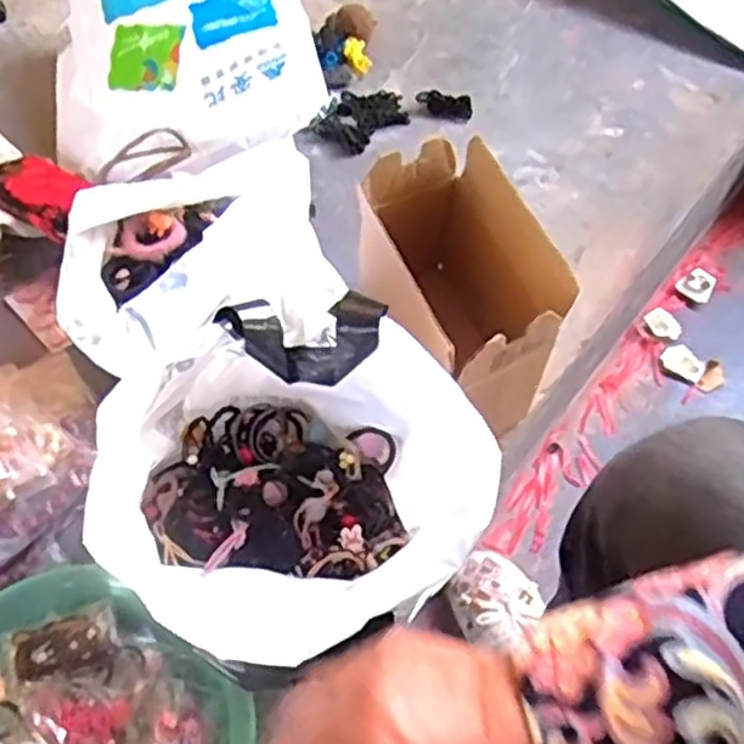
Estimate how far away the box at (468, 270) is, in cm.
73.0
